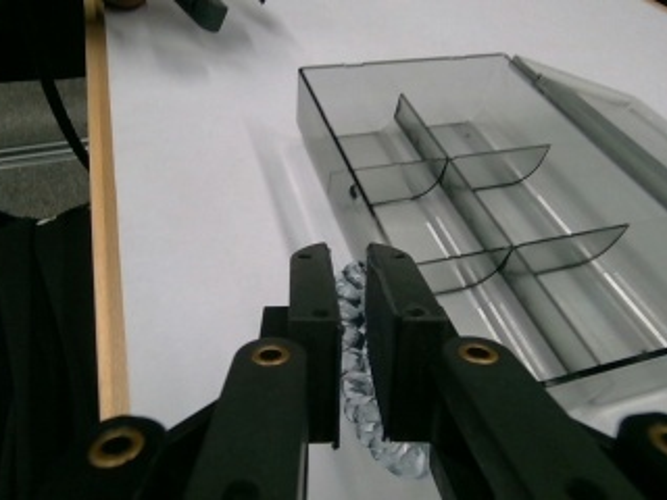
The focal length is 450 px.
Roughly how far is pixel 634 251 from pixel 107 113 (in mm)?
292

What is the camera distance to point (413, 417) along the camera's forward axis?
0.261 ft

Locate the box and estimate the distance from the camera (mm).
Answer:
(497,198), 246 mm

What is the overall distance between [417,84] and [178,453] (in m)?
0.241

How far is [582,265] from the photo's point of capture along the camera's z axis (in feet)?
0.715

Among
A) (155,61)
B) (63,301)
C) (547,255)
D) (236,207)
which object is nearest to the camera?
(547,255)

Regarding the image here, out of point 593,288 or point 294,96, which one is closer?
point 593,288

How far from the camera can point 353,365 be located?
0.141 metres

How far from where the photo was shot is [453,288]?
0.199 meters

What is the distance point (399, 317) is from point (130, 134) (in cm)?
23.2

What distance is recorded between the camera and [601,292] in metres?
0.209

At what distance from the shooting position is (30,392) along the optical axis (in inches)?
8.85

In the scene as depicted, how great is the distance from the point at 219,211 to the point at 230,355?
0.259 feet

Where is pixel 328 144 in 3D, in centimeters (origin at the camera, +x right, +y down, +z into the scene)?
(-0.3, -4.7, 20.4)

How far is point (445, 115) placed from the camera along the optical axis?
28.2 centimetres

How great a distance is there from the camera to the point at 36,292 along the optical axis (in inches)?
10.60

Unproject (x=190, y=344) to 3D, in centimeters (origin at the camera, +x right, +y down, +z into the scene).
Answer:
(-5.7, 3.8, 17.6)

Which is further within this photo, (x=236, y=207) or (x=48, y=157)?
(x=48, y=157)
